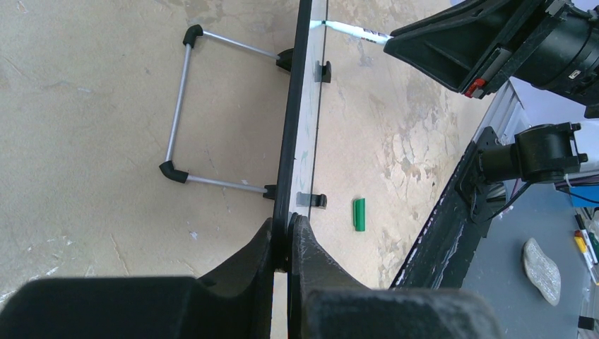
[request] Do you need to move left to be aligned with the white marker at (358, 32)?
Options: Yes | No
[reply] No
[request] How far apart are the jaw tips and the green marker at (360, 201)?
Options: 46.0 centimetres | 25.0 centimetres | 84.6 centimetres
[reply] 25.0 centimetres
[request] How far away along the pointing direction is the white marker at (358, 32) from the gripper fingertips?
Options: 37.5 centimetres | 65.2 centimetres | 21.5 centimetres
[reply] 21.5 centimetres
